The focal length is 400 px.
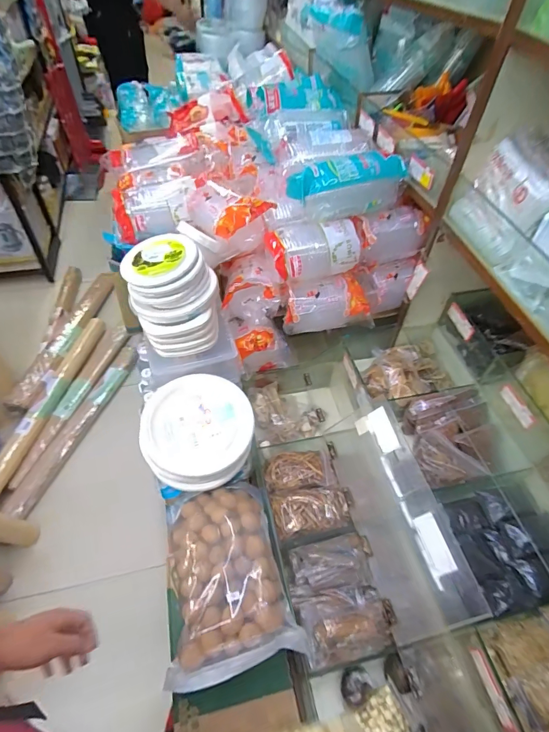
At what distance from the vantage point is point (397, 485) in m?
0.75

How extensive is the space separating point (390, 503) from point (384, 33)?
120.4 cm

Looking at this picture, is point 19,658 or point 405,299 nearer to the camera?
point 19,658

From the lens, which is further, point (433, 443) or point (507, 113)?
point (433, 443)

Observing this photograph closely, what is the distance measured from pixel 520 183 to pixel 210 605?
0.83 metres

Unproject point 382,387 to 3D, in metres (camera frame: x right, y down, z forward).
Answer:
(0.250, 0.050, 0.932)

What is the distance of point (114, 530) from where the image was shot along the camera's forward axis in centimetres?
156.6

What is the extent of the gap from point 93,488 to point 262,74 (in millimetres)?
1568

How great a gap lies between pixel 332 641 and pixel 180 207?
94.6 centimetres

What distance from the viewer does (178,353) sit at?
0.86 metres

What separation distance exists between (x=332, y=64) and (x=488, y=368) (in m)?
1.01

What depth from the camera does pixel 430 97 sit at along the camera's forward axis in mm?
1016

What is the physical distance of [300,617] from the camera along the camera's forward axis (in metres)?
0.71

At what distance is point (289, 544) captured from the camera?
80.0 centimetres

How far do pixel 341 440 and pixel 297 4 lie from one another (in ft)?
4.84

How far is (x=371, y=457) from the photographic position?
2.967 ft

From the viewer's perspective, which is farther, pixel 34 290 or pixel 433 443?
pixel 34 290

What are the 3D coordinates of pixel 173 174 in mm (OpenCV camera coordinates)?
(-263, -499, 1053)

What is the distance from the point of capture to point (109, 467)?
1641 millimetres

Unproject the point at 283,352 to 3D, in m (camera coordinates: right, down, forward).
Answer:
(0.022, -0.034, 1.044)

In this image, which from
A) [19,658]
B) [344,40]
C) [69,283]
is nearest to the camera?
[19,658]

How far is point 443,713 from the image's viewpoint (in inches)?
25.81

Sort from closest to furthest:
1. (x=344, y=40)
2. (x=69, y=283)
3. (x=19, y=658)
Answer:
(x=19, y=658) → (x=344, y=40) → (x=69, y=283)
